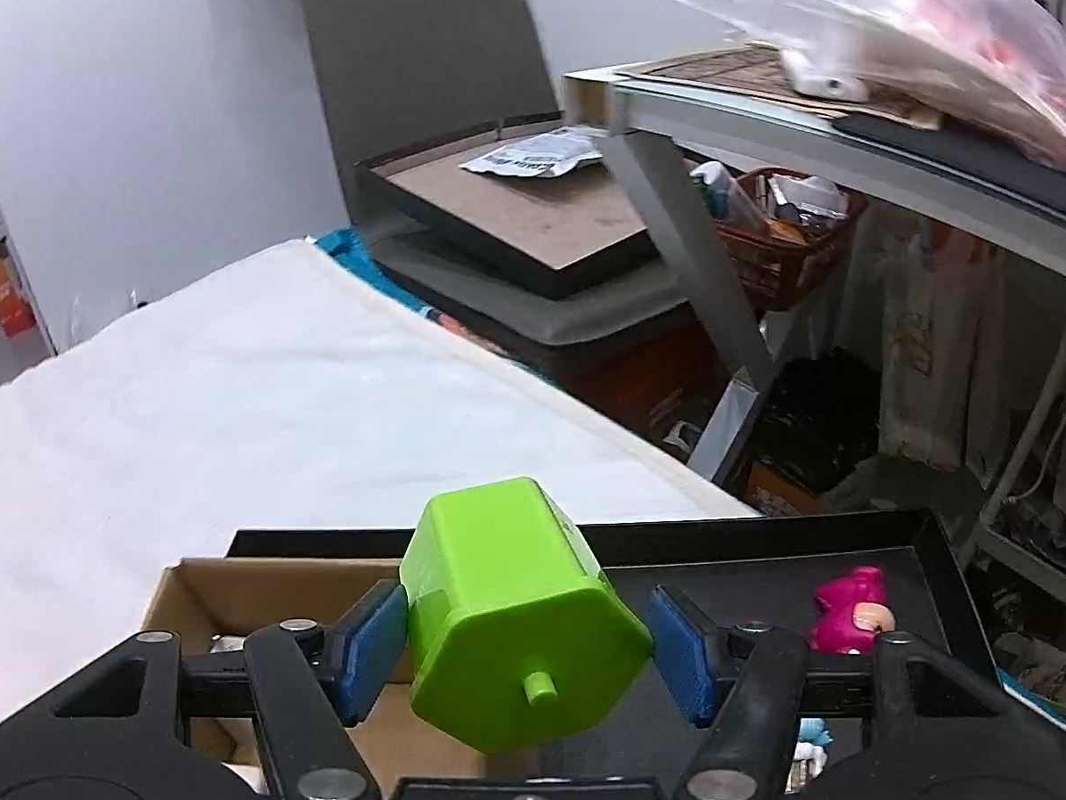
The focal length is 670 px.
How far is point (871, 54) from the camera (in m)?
0.276
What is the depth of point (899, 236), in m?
0.558
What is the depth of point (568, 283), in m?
0.609
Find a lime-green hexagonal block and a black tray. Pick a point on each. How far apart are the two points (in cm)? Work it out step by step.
Lime-green hexagonal block: at (526, 648), depth ~ 11.4 cm
Black tray: at (744, 568), depth ~ 33.9 cm
Offset in the image plane ~ 12.1 cm
Depth offset = 33.9 - 11.4 = 22.5 cm
Total distance = sqrt(offset in the image plane**2 + depth offset**2) = sqrt(12.1**2 + 22.5**2) = 25.5 cm
